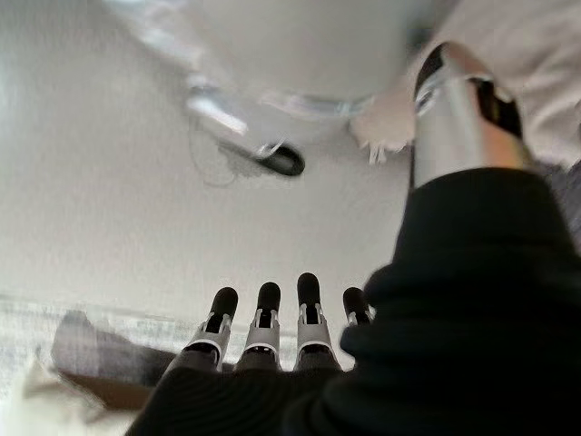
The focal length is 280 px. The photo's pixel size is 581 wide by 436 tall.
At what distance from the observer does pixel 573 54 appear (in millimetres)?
244

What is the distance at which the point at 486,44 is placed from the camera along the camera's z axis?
0.284 metres

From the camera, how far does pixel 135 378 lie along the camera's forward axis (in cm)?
74.3

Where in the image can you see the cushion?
[536,54]

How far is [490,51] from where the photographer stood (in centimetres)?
28.2

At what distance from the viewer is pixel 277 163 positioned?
60.3 cm

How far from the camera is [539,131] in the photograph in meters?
0.267

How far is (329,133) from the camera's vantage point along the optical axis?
60.3 cm

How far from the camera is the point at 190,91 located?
56.2 centimetres
